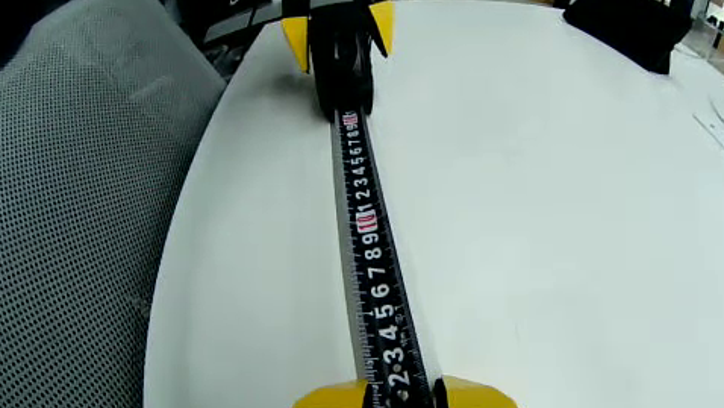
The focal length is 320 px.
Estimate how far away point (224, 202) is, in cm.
19.7
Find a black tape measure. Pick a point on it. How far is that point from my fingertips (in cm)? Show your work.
Where the fingertips would meet: at (405, 377), depth ≈ 12.5 cm
Black tape measure: at (385, 335), depth ≈ 12.9 cm
Forward = object depth - fingertip depth = 12.9 - 12.5 = 0.4 cm
Right of the fingertips ≈ -0.8 cm
Down from the fingertips ≈ -1.8 cm
Total distance = √(forward² + right² + down²) = √(0.4² + (-0.8)² + (-1.8)²) = 2.0 cm
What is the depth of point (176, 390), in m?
0.12
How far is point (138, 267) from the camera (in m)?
0.18
